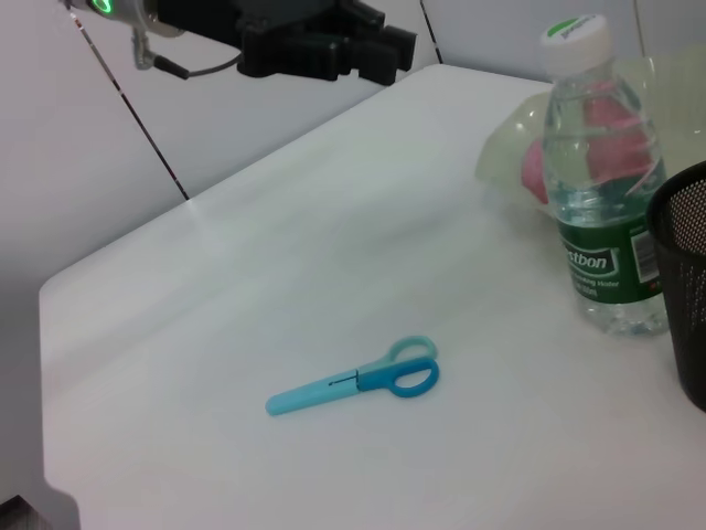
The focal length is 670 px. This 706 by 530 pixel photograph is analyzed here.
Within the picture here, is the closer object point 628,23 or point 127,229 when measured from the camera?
point 628,23

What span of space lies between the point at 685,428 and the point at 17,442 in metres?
0.825

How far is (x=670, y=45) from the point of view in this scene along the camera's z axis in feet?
1.813

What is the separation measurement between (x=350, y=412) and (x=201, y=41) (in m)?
0.538

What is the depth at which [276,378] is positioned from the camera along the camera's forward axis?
488mm

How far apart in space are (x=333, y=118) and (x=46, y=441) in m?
0.542

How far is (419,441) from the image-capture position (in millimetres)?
389

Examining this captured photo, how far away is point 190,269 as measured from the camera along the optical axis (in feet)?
2.262

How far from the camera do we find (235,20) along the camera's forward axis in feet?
1.286

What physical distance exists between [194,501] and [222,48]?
22.18 inches

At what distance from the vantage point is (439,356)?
0.440 metres

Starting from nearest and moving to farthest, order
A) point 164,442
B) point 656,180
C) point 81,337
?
point 656,180 < point 164,442 < point 81,337

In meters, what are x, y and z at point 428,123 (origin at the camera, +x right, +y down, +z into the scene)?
(0.078, -0.164, 0.764)

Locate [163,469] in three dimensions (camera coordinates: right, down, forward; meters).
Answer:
(-0.132, 0.137, 0.454)

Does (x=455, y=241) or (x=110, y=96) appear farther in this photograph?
(x=110, y=96)

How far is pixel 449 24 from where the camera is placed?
86.1cm

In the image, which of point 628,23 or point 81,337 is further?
point 81,337

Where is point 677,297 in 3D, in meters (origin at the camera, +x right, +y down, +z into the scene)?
(0.141, 0.014, 0.300)

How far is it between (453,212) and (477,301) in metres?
0.132

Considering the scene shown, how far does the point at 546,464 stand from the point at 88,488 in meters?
0.314

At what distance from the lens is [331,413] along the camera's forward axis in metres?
0.435

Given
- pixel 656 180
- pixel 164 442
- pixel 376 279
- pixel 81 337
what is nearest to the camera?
pixel 656 180

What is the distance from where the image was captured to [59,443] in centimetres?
52.7
